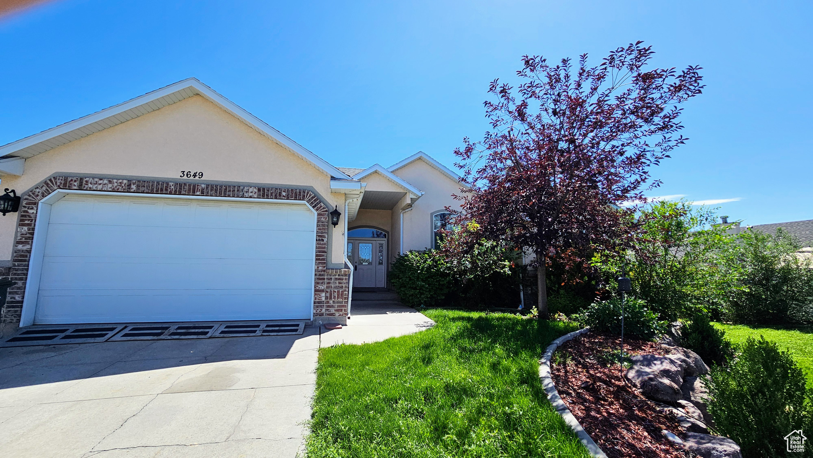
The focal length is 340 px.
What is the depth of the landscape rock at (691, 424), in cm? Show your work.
Opposite edges: (677, 420), (708, 429)
Real size ≈ 29.1 cm
Size in pixels = sqrt((708 - 677)^2 + (429 - 420)^2) = 32 px
Distance from the camera = focal length * real size / size in pixels = 340 * 29.1 / 32 = 309.2 cm
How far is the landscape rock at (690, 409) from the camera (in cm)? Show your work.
Opposite edges: (679, 400), (703, 420)
Real size ≈ 33.3 cm
Size in pixels = sqrt((703 - 679)^2 + (420 - 400)^2) = 31 px
Distance from the camera = focal length * real size / size in pixels = 340 * 33.3 / 31 = 365.2 cm
